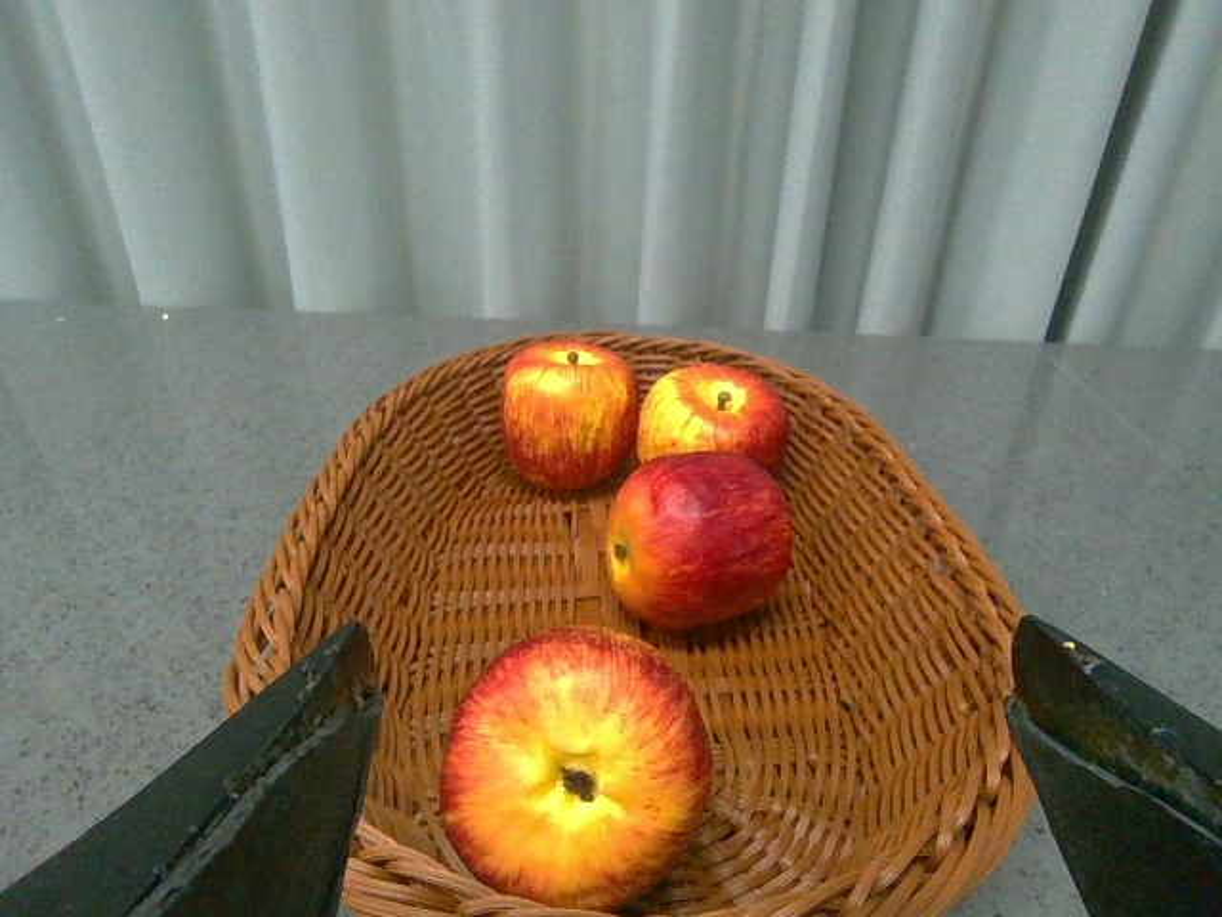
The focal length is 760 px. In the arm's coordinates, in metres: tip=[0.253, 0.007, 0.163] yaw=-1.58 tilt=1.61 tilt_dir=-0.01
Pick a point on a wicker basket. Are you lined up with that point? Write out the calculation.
Wicker basket: at (898, 631)
Spot straight below the gripper: below the picture
Error right in the picture: about 0.098 m
Error up in the picture: about 0.134 m
Picture right, in the arm's axes = (cos(yaw), sin(yaw)) = (cos(-1.58), sin(-1.58)) = (-0.009, -1.000)
Picture up, in the arm's axes = (-sin(yaw), cos(yaw)) = (1.000, -0.009)
Move = error right * picture right + error up * picture up = 0.098 * (-0.009, -1.000) + 0.134 * (1.000, -0.009) = (0.133, -0.099) m
New position = tip + move = (0.253, 0.007) + (0.133, -0.099) = (0.386, -0.092) m
Distance to move = sqrt(0.133^2 + (-0.099)^2) = 0.166 m
Lined up (within 0.02 m)? 0.166 >= 0.02, so no
